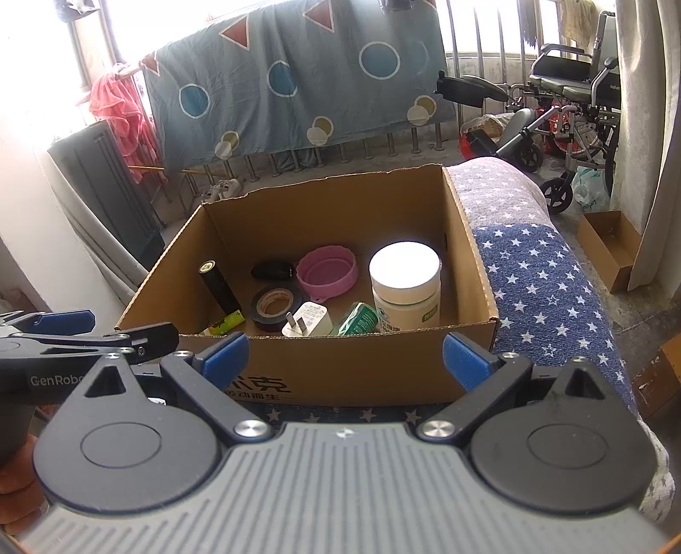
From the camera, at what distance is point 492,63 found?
146.2 centimetres

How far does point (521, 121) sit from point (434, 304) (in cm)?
113.3

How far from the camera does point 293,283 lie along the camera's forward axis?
0.383 m

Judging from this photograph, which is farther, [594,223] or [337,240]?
[594,223]

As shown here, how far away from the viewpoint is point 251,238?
423 mm

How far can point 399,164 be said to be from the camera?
1.769 m

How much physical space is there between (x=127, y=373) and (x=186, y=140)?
2.080 m

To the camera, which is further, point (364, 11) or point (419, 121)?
point (419, 121)

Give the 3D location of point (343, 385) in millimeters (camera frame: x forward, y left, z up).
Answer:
(228, 1, -93)

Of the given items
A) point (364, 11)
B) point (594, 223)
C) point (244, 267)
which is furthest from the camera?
point (364, 11)

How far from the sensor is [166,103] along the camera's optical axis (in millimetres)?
1577

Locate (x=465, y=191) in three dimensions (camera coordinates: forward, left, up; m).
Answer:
(0.494, -0.201, 0.117)

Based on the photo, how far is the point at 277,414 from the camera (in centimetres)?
26.7

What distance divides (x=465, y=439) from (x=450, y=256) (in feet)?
0.994

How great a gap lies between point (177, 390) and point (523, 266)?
1.219 feet

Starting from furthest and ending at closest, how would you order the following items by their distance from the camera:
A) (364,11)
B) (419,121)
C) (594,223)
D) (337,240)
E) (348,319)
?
(419,121) → (364,11) → (594,223) → (337,240) → (348,319)

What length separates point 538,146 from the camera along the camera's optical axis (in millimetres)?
1430

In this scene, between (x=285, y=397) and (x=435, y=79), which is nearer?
(x=285, y=397)

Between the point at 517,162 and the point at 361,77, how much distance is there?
96.8 centimetres

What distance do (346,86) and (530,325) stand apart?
1.663 meters

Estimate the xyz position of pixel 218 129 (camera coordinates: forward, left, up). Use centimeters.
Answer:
(171.9, 76.6, 80.4)

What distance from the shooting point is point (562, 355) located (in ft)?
0.793

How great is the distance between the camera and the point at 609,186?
96.3 centimetres
